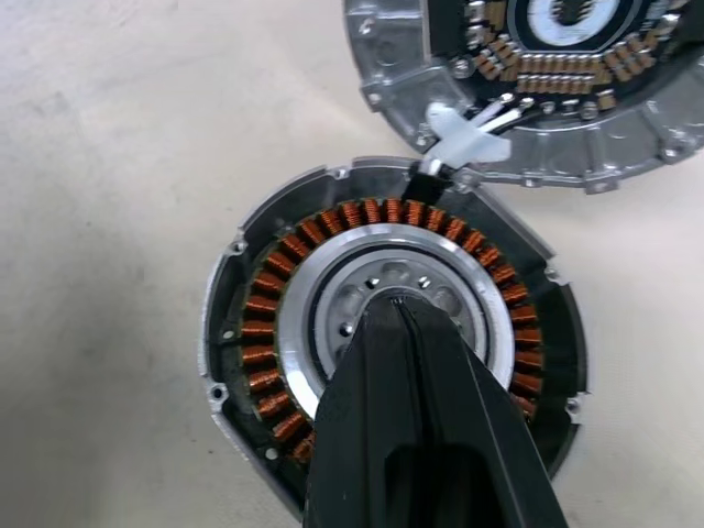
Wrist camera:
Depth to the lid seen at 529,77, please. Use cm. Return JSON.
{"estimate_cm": 10.1}

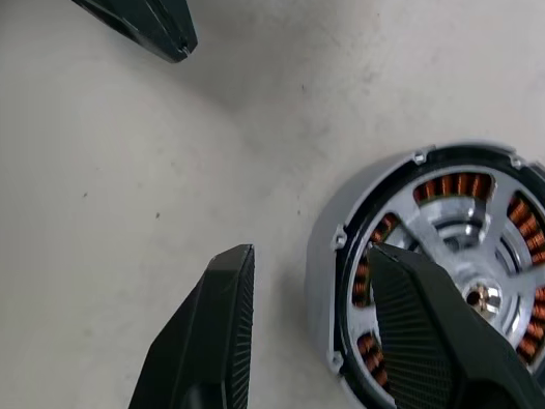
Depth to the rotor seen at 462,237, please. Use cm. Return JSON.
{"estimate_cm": 12.6}

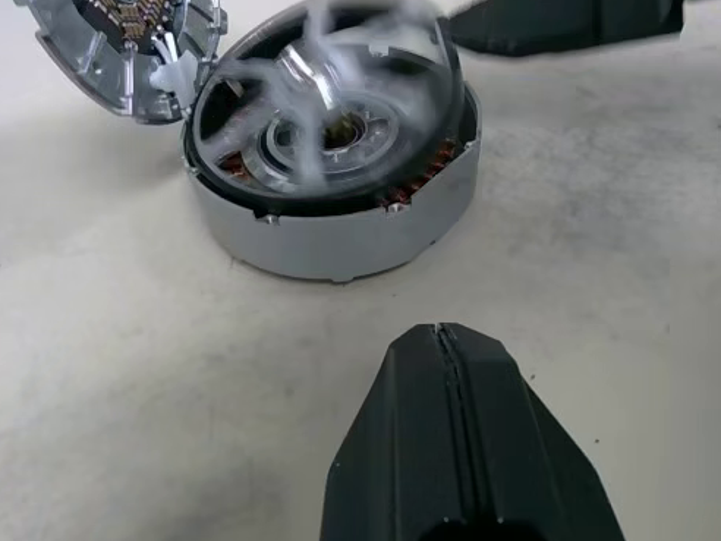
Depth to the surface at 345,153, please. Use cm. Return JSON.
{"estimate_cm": 17.7}

